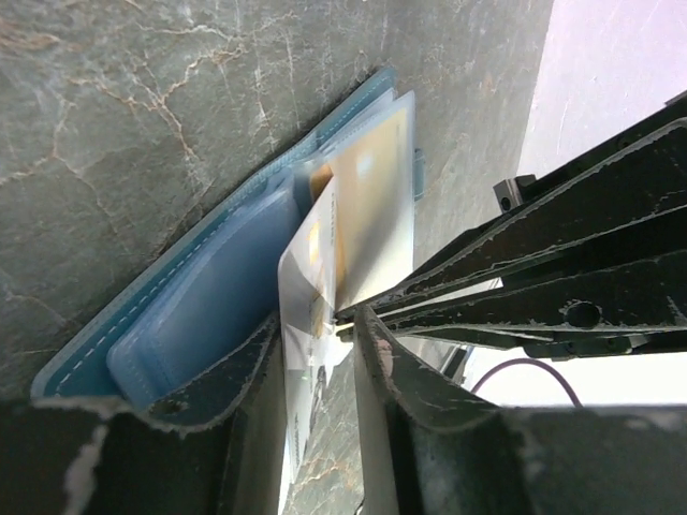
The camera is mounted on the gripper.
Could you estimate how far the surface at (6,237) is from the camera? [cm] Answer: Maybe 7.4 cm.
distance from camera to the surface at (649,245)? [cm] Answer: It's roughly 13.2 cm from the lens.
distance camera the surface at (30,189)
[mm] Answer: Somewhere near 75 mm.
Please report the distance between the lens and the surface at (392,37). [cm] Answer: The depth is 18.1 cm.
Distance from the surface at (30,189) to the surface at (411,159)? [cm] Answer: Roughly 17.5 cm in a straight line.
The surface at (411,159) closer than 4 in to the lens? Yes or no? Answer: no
